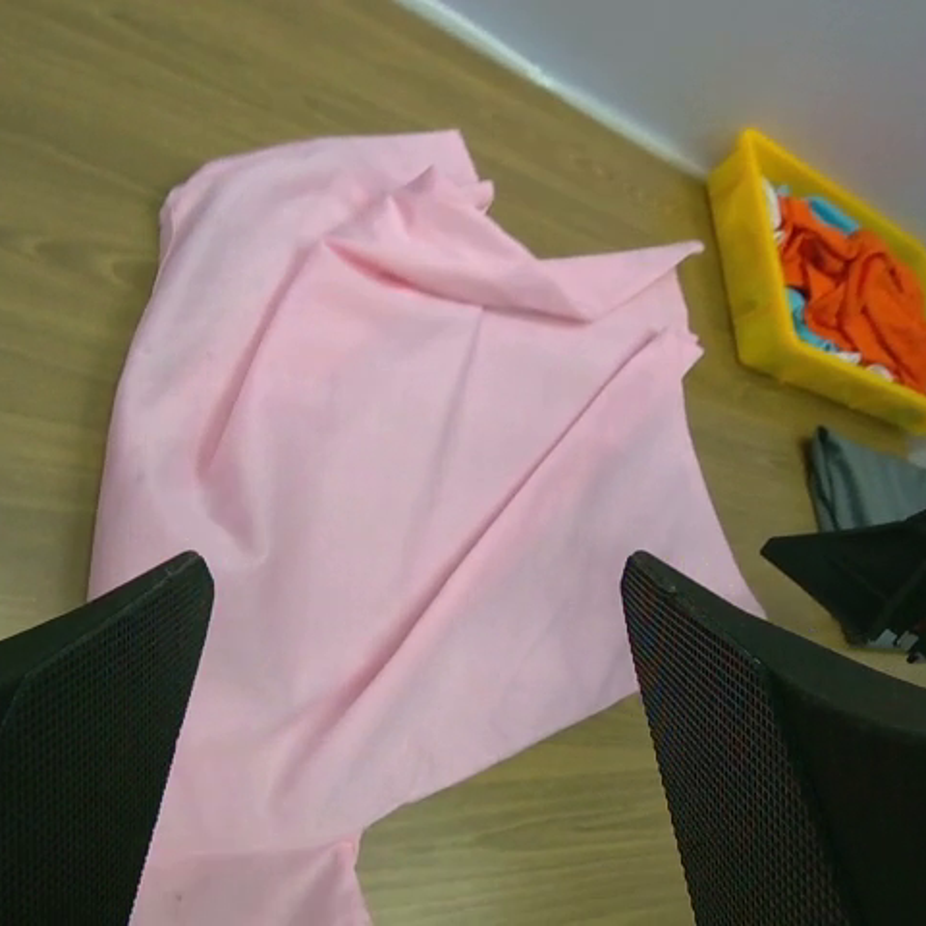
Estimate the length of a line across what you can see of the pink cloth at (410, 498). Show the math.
Real span ≈ 40.5 cm
Endpoints: (362, 140), (449, 784)
Apparent span = √((449 − 362)² + (784 − 140)²) = 650 px
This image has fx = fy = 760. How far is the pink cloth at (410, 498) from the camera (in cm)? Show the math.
Depth = focal length × real span / apparent span = 760 × 40.5 / 650 = 47.4 cm
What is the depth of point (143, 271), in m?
0.40
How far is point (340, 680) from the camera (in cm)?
38.9
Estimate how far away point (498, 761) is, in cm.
42.5
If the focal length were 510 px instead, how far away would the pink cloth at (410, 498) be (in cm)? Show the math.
Depth = focal length × real span / apparent span = 510 × 40.5 / 650 = 31.8 cm
